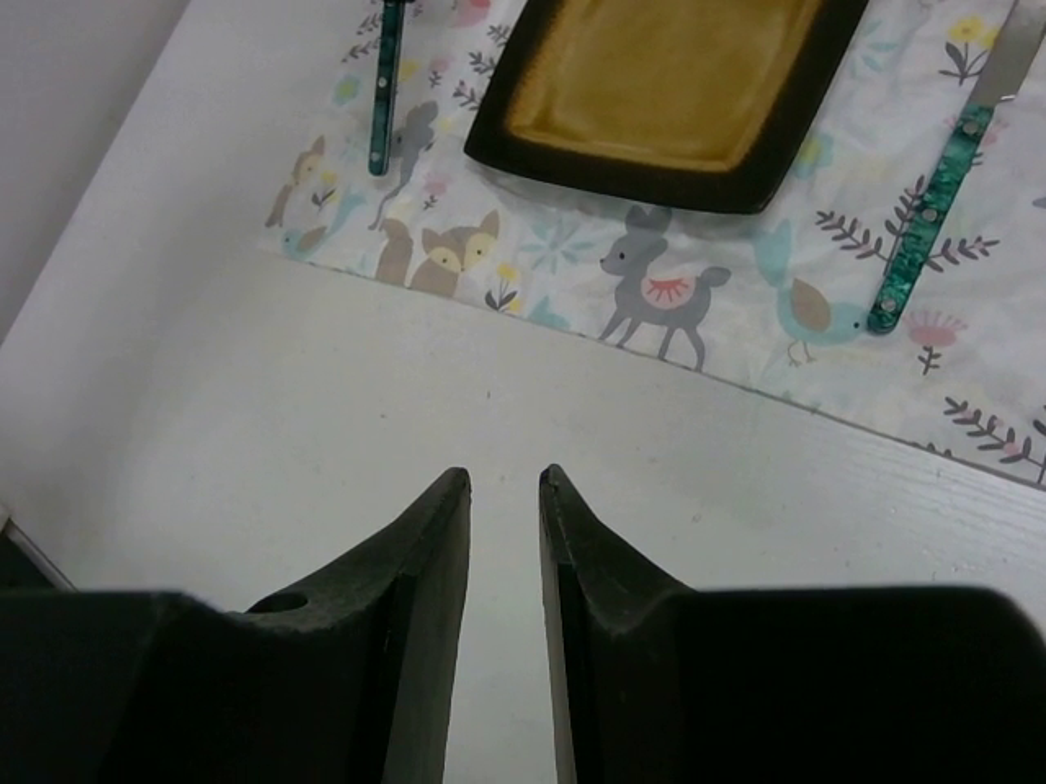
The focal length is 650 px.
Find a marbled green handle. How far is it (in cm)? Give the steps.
Location: (956, 162)
Edges: (875, 333), (982, 107)
Size in pixels = sqrt((982 - 875)^2 + (333 - 107)^2) = 250 px
Physical size: about 11.7 cm
Distance from the camera = focal length * physical size / size in pixels = 650 * 11.7 / 250 = 30.4 cm
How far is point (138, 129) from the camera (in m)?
0.615
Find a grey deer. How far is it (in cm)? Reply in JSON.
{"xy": [677, 302], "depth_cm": 33.0}
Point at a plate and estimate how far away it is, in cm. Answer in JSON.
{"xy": [659, 102], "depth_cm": 36.2}
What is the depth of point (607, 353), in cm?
34.0
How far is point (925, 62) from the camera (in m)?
0.309
